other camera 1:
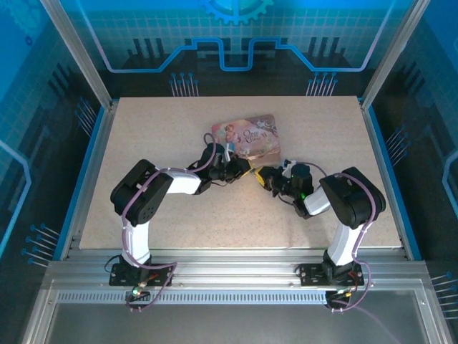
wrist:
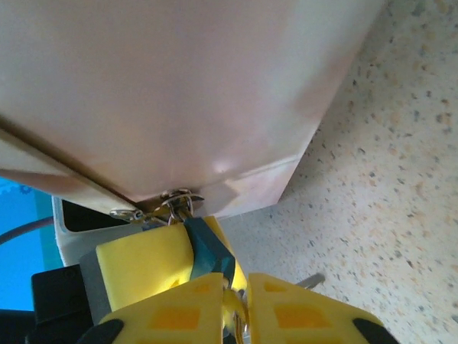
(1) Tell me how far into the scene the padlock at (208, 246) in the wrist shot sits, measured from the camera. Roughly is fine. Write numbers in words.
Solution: ten centimetres
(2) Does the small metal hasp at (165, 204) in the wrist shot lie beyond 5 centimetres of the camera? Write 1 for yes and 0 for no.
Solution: 1
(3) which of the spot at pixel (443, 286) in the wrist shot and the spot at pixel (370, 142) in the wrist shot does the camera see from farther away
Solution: the spot at pixel (370, 142) in the wrist shot
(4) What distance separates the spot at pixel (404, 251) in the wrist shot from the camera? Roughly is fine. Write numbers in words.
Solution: eleven centimetres
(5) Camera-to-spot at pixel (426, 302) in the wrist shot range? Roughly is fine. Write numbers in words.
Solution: ten centimetres
